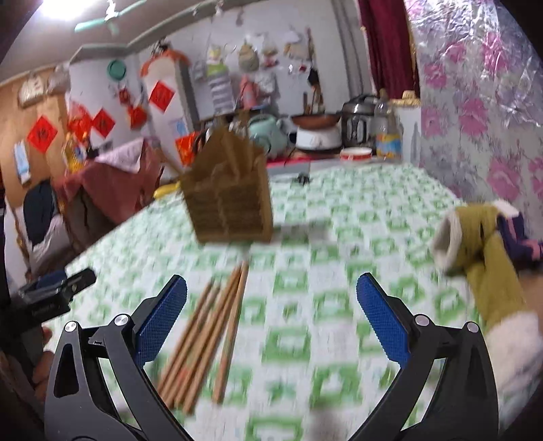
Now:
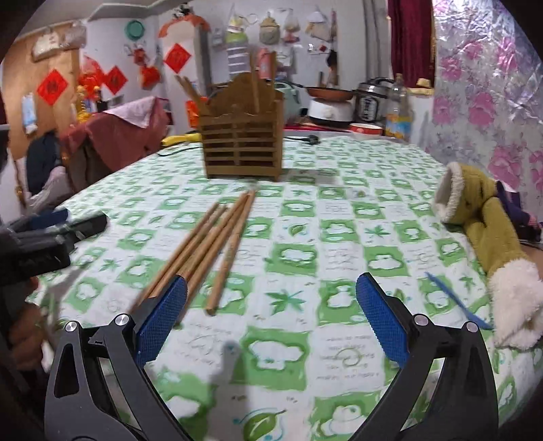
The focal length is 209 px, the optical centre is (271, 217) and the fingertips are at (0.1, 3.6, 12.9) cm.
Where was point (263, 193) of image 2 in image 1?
[256, 263]
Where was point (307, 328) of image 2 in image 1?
[301, 412]
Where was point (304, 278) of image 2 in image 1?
[298, 366]
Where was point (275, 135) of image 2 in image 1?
[261, 197]
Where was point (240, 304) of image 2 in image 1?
[242, 395]
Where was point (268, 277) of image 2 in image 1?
[265, 368]
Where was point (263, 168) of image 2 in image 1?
[252, 233]
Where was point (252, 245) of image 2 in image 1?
[248, 332]
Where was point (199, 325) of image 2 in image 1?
[208, 418]
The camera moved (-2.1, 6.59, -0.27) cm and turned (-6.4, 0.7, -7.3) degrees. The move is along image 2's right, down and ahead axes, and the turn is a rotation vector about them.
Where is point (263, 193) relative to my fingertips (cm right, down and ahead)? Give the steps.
Match in image 1: (256, 263)
Lens distortion: small
With the camera's turn undone = (256, 263) rotated by (6.4, -0.7, 7.3) degrees = (250, 237)
Disparity in y = 237 - 193 = 44 px
Pixels from centre = 237 - 217 = 20 px
Depth = (focal length * move down - pixels from centre * move ahead) / disparity = (209 * 6.59 - 20 * (-0.27)) / 44 = (1377.31 - (-5.4)) / 44 = 1382.71 / 44 = 31.4 cm
Right of the camera = (x - centre x) * depth / focal length = (263 - 271) * 31.4 / 209 = -1.2 cm
Down from the camera = (y - centre y) * depth / focal length = (193 - 217) * 31.4 / 209 = -3.6 cm
From the fingertips = (right, down, depth) - fingertips = (-1.2, -3.6, 31.4) - (0.1, 3.6, 12.9) = (-1.3, -7.2, 18.5) cm
Between the fingers? no
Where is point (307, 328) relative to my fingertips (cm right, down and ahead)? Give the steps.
Match in image 1: (301, 412)
Lens distortion: too large to triangulate
Depth ≈ 12.7 cm
Right of the camera ≈ 2.4 cm
Down from the camera ≈ 7.6 cm
From the fingertips = (right, down, depth) - fingertips = (2.4, 7.6, 12.7) - (0.1, 3.6, 12.9) = (2.3, 4.0, -0.2) cm
Between the fingers? no
